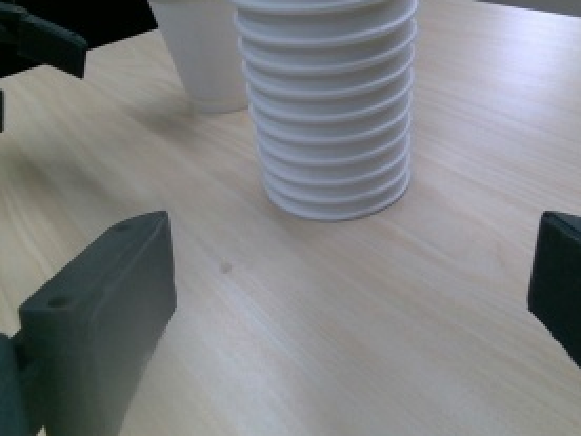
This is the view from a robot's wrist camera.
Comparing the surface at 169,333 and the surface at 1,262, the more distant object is the surface at 1,262.
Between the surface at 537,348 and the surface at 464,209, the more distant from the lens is the surface at 464,209.
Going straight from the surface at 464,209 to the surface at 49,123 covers 0.333 metres.
